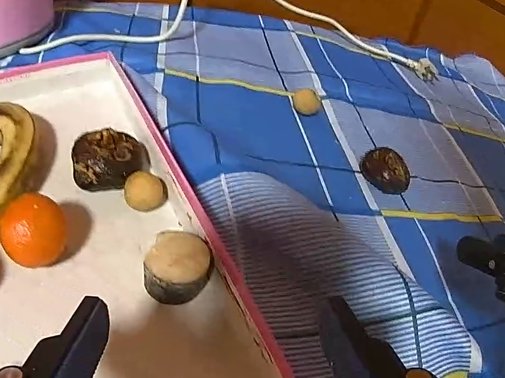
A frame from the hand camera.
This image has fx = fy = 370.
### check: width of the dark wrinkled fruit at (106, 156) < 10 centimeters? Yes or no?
yes

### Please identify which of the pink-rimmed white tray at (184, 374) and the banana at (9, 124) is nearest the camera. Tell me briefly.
I'd say the pink-rimmed white tray.

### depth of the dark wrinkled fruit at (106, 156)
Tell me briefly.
I'd say 21.9 centimeters.

